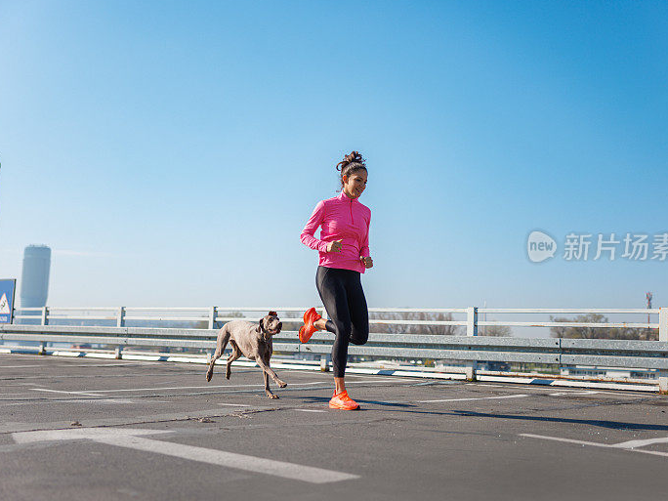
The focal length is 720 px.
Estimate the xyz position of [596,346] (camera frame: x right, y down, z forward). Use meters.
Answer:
(3.64, 1.33, 9.83)

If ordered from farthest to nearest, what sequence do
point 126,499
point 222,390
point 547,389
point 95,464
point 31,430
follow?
point 547,389 → point 222,390 → point 31,430 → point 95,464 → point 126,499

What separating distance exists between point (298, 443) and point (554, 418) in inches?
106

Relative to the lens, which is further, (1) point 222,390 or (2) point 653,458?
(1) point 222,390

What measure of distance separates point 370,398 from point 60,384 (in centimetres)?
396

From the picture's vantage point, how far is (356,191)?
6.80 meters

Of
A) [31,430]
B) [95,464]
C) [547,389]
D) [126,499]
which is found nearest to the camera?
[126,499]

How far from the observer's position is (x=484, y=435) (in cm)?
481

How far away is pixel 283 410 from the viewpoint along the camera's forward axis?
6073 mm

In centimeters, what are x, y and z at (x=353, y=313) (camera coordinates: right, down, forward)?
(18, 60, 678)

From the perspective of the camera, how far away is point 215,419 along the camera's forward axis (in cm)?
527

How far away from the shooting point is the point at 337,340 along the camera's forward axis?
6.66 m

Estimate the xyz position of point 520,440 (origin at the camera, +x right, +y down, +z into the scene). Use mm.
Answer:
(1196, 1225, 4574)

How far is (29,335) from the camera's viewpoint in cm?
1867

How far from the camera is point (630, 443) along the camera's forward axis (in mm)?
4570

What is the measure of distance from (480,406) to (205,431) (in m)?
3.13

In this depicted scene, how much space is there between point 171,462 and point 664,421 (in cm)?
437

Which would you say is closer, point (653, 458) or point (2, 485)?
point (2, 485)

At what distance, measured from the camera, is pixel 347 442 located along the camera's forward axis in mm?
4296

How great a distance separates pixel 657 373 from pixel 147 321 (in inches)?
462

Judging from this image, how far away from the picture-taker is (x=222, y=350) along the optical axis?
857cm

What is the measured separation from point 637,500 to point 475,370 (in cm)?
798

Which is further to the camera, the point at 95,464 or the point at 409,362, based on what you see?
the point at 409,362
